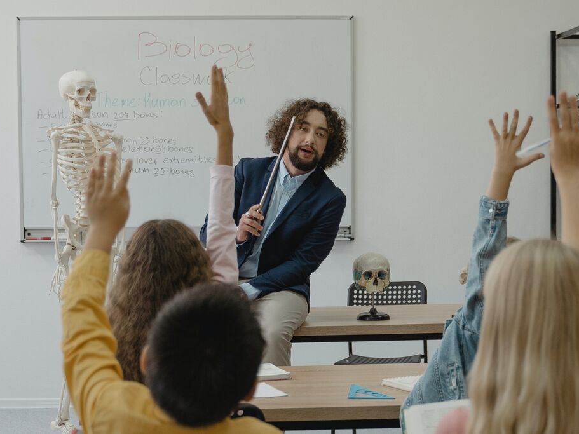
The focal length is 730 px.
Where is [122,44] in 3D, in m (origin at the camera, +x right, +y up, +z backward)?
(-0.97, 1.01, -4.26)

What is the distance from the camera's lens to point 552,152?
1377 mm

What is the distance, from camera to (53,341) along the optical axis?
4378mm

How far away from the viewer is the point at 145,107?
4.27 meters

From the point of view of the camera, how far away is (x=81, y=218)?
335cm

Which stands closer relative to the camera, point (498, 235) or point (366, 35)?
point (498, 235)

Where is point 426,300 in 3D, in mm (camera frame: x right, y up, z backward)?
(744, -451, -3975)

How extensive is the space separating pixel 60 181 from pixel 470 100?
8.03ft

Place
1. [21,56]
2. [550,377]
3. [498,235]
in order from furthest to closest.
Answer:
[21,56], [498,235], [550,377]

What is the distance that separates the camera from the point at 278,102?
4.29 meters

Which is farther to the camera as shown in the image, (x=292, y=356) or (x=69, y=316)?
(x=292, y=356)

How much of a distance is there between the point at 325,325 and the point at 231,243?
3.66 ft

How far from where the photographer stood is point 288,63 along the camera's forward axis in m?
4.28

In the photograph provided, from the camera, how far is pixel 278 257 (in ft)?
10.5

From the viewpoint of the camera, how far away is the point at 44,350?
172 inches

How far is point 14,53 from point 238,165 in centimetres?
175

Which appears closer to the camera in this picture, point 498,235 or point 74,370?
point 74,370

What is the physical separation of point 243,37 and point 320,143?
119 cm

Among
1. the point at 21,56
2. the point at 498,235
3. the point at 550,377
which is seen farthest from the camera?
the point at 21,56

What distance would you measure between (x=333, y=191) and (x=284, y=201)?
0.22 metres

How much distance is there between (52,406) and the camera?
4398 mm

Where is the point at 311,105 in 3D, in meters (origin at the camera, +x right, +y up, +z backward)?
(0.11, 0.53, -3.46)

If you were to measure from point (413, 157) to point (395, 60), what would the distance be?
586 mm
